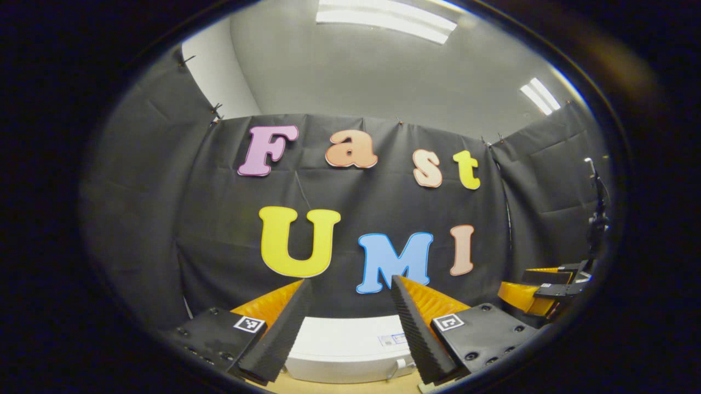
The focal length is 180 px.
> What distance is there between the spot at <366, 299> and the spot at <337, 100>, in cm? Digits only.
255.8
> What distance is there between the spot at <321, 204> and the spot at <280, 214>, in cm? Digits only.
18.6
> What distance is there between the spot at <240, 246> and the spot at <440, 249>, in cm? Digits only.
92.8
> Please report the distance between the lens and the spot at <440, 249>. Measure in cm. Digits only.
75.3
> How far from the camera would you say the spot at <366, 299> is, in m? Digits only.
0.650
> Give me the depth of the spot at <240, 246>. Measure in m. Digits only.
0.623
